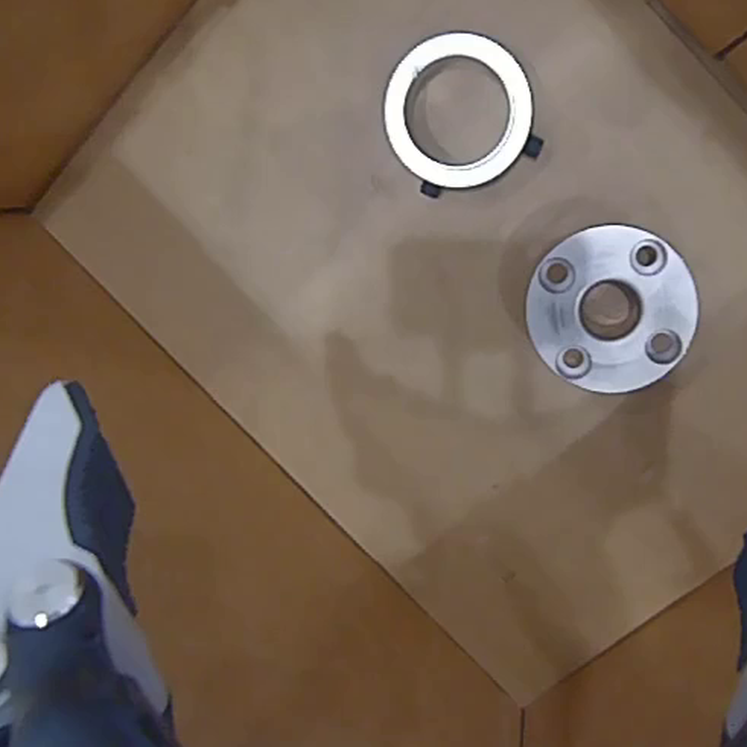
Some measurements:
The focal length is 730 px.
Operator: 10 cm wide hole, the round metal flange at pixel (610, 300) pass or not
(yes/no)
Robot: Yes.
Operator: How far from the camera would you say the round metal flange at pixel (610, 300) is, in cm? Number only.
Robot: 25.0
